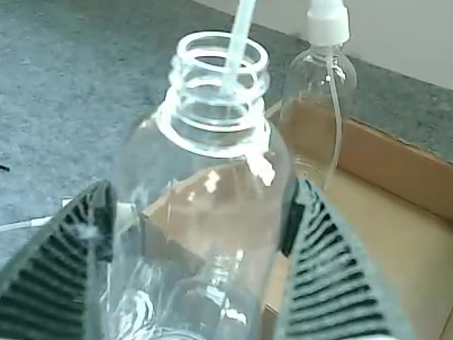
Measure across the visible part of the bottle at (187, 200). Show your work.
Real size ≈ 3.7 cm
Edge pixels: (116, 195), (282, 207)
Size in the image = √((282 − 116)² + (207 − 195)²) = 166 px
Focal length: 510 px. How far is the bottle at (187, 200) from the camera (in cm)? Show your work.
Depth = focal length × real size ÷ size in the image = 510 × 3.7 ÷ 166 = 11.4 cm
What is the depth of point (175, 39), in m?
0.51
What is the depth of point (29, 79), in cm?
43.0
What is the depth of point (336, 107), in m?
0.30
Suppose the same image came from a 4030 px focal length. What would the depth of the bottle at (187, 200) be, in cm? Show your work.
Depth = focal length × real size ÷ size in the image = 4030 × 3.7 ÷ 166 = 89.8 cm
